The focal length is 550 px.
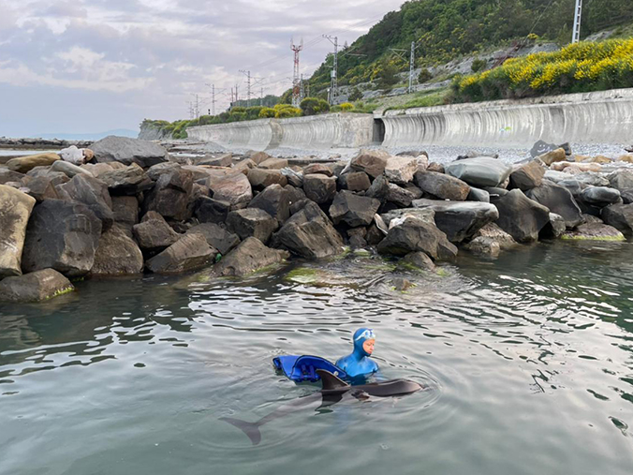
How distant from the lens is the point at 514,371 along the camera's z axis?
4.83m

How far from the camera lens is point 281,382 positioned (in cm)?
461

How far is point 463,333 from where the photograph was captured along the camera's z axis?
580 cm

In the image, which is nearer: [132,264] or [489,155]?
[132,264]

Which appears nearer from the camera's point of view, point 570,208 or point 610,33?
point 570,208

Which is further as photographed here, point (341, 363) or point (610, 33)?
point (610, 33)

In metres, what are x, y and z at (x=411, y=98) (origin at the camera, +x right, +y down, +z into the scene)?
(6.60, -9.61, 38.38)

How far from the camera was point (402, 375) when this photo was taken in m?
4.77

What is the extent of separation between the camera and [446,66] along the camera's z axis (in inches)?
2263

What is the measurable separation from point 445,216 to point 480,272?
2.13 m

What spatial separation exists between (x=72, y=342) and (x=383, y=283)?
4096 mm

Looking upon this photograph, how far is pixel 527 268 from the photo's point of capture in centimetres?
894

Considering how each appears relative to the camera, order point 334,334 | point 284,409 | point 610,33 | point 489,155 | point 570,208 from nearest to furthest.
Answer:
point 284,409
point 334,334
point 570,208
point 489,155
point 610,33

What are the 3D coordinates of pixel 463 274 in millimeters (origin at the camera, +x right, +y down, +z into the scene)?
(2259, 559, 8465)

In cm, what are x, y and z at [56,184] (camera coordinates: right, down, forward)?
(-441, -91, 944)

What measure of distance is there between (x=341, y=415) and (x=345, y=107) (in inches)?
1373

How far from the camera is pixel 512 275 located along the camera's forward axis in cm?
843

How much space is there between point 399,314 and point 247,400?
2.64m

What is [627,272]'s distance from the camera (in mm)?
8646

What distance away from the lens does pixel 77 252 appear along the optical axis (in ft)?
25.1

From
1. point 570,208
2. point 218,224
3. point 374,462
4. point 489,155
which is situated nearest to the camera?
point 374,462

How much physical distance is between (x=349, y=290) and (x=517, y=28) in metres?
57.1

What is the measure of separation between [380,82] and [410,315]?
59248 mm
